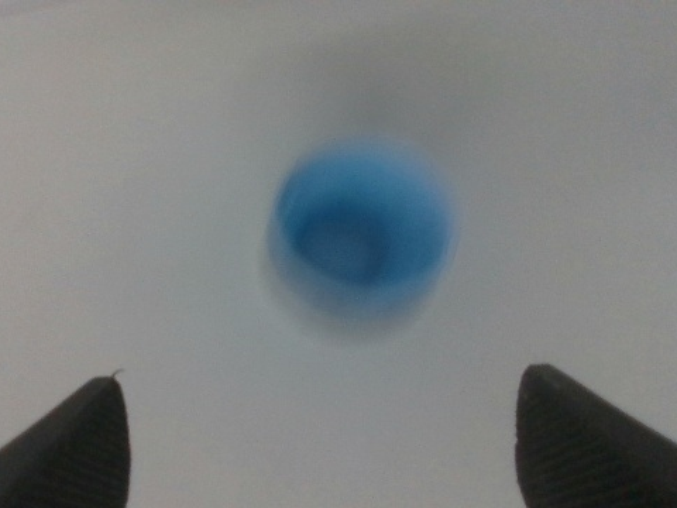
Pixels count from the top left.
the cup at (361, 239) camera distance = 32.7 cm.
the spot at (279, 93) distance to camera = 33.9 cm.
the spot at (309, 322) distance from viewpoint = 32.1 cm.
